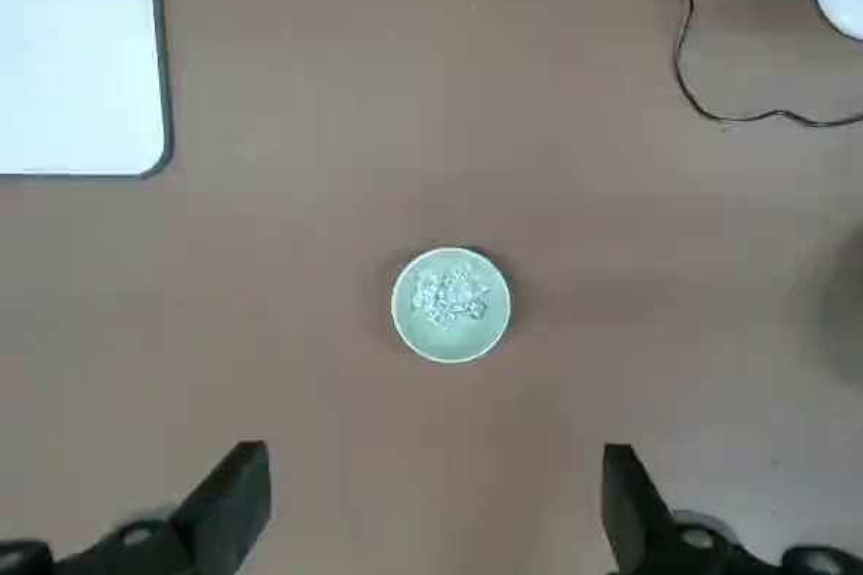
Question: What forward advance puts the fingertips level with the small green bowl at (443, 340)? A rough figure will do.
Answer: Around 44 cm.

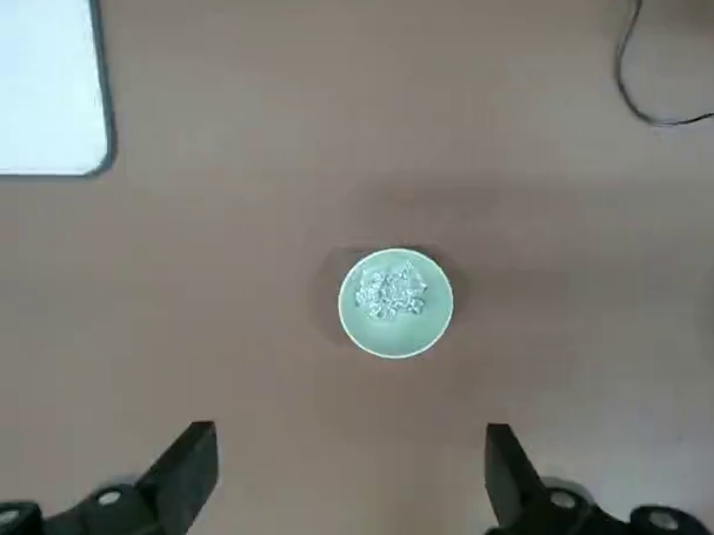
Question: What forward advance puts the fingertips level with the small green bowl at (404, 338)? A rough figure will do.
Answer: Around 35 cm.

